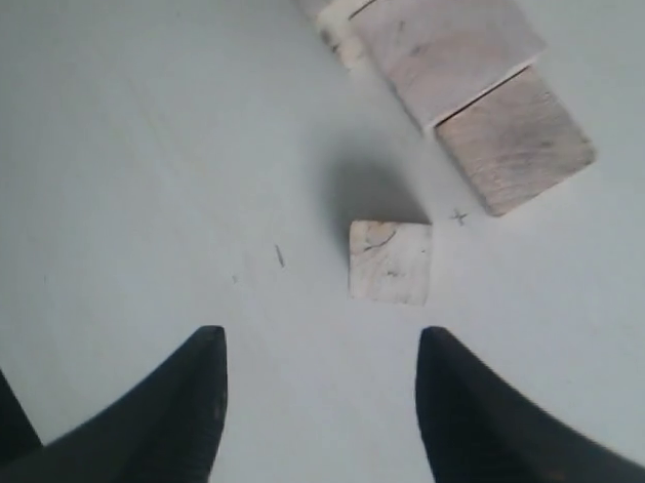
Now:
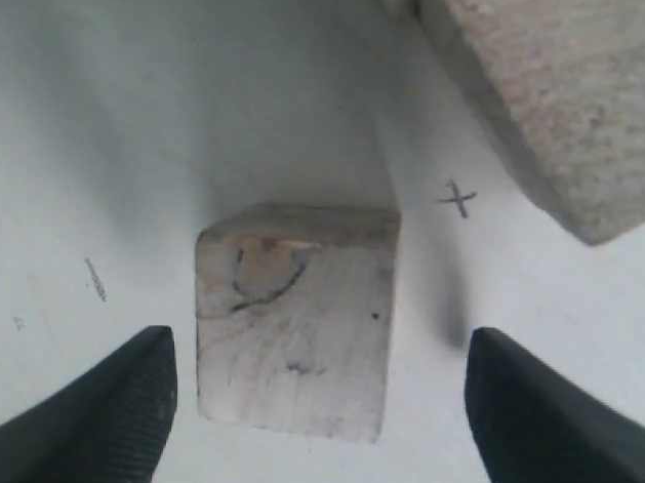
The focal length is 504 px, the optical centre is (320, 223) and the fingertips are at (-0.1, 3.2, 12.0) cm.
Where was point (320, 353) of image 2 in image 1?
[401, 267]
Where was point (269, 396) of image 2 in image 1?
[379, 285]
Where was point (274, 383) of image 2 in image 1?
[381, 280]
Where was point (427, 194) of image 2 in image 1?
[444, 214]
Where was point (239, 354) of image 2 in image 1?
[367, 268]
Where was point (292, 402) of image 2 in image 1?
[389, 288]
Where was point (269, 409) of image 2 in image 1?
[379, 291]
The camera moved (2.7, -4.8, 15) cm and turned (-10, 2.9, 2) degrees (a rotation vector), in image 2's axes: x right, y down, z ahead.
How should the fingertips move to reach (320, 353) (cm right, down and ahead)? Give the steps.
Match in image 1: (401, 267)
Lens distortion: small
Corrected for the turn = (401, 267) rotated by (10, -2.9, -2) degrees = (375, 176)
Shift in y = 176 - 353 = -177 px
Pixels from centre = 176 - 223 = -47 px
Depth = (focal length * move down - pixels from centre * move ahead) / shift = (504 * (-4.8) - (-47) * 15) / (-177) = (-2419.2 - (-705)) / (-177) = -1714.2 / (-177) = 9.7 cm
Right of the camera = (x - centre x) * depth / focal length = (320 - 320) * 9.7 / 504 = 0.0 cm
Down from the camera = (y - centre y) * depth / focal length = (353 - 223) * 9.7 / 504 = 2.5 cm
From the fingertips = (right, down, depth) - fingertips = (0.0, 2.5, 9.7) - (-0.1, 3.2, 12.0) = (0.1, -0.7, -2.3) cm
Would the fingertips close on that exact spot? maybe
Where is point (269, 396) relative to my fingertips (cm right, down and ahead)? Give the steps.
Match in image 1: (379, 285)
Lens distortion: small
Corrected for the turn = (379, 285) rotated by (10, -2.9, -2) degrees = (354, 195)
Shift in y = 195 - 396 = -201 px
Pixels from centre = 195 - 223 = -28 px
Depth = (focal length * move down - pixels from centre * move ahead) / shift = (504 * (-4.8) - (-28) * 15) / (-201) = (-2419.2 - (-420)) / (-201) = -1999.2 / (-201) = 9.9 cm
Right of the camera = (x - centre x) * depth / focal length = (269 - 320) * 9.9 / 504 = -1.0 cm
Down from the camera = (y - centre y) * depth / focal length = (396 - 223) * 9.9 / 504 = 3.4 cm
From the fingertips = (right, down, depth) - fingertips = (-1.0, 3.4, 9.9) - (-0.1, 3.2, 12.0) = (-0.9, 0.2, -2.1) cm
Would the fingertips close on that exact spot? yes
